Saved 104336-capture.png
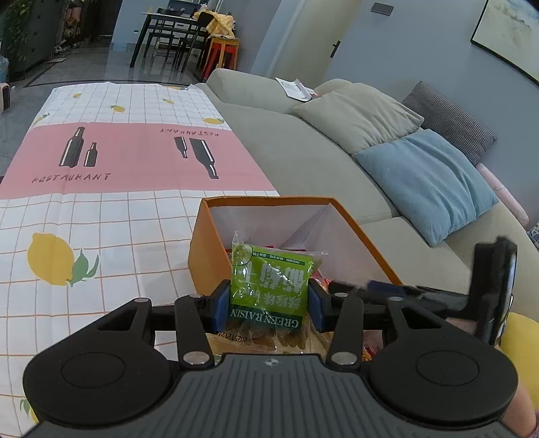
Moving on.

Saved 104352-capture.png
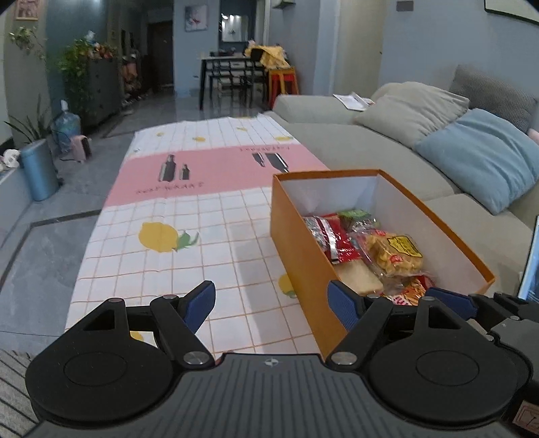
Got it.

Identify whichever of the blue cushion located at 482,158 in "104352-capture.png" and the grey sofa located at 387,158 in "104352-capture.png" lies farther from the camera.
Of the blue cushion located at 482,158 in "104352-capture.png" and the grey sofa located at 387,158 in "104352-capture.png", the one with the larger depth is the grey sofa.
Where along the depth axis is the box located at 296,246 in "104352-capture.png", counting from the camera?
The z-distance from the camera to the box located at 296,246 in "104352-capture.png" is 0.310 metres.
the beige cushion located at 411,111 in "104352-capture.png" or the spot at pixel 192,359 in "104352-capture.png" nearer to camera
Of the spot at pixel 192,359 in "104352-capture.png" and the beige cushion located at 411,111 in "104352-capture.png", the one nearer the lens is the spot at pixel 192,359 in "104352-capture.png".
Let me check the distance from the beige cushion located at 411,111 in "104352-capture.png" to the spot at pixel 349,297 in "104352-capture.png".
Going straight from the beige cushion located at 411,111 in "104352-capture.png" to the spot at pixel 349,297 in "104352-capture.png" covers 1.078 metres.
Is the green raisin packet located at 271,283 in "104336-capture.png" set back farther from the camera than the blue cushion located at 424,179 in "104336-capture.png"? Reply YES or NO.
NO.
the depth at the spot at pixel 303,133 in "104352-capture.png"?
From where the picture was taken, the spot at pixel 303,133 in "104352-capture.png" is about 0.921 metres away.
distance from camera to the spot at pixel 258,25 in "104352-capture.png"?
The depth at the spot at pixel 258,25 in "104352-capture.png" is 3.608 metres.
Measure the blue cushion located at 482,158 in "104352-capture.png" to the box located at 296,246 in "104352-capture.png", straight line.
The blue cushion located at 482,158 in "104352-capture.png" and the box located at 296,246 in "104352-capture.png" are 0.711 metres apart.
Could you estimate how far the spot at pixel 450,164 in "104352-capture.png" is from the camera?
Relative to the camera, the spot at pixel 450,164 in "104352-capture.png" sits at a depth of 0.654 metres.
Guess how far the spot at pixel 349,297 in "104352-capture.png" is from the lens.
The distance from the camera to the spot at pixel 349,297 in "104352-capture.png" comes out to 0.113 metres.
